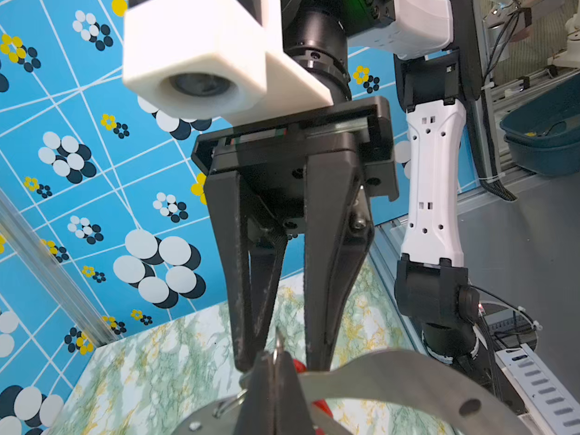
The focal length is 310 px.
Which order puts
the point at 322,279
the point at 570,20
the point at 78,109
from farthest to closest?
the point at 570,20
the point at 78,109
the point at 322,279

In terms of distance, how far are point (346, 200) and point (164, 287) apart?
768 millimetres

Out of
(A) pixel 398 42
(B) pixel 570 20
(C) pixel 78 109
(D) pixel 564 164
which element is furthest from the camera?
(B) pixel 570 20

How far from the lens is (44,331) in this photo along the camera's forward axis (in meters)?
0.690

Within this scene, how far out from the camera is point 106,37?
20.54 inches

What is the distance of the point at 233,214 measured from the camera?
0.135 meters

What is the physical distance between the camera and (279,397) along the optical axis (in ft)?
0.251

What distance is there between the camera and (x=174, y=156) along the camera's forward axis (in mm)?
634

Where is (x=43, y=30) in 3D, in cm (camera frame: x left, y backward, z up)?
(44.6, -50.7, 31.6)

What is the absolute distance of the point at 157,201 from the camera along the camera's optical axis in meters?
0.680

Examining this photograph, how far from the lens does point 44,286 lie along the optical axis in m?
0.713

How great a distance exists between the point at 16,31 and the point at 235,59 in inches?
27.64

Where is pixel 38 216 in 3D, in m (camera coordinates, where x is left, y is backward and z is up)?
(0.571, -0.671, 0.003)

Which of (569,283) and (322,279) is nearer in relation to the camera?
(322,279)

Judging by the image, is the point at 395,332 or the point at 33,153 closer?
the point at 395,332

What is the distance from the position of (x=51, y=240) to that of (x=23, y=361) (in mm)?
238

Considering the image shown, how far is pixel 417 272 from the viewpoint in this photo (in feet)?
1.294

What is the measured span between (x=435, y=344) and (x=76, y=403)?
70.0 cm

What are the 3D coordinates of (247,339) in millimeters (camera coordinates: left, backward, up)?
(17, -128, -45)

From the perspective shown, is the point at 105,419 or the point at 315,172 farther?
the point at 105,419

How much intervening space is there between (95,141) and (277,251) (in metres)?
0.611

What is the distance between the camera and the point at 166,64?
0.071 meters

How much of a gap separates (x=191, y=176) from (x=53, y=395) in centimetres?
53.9
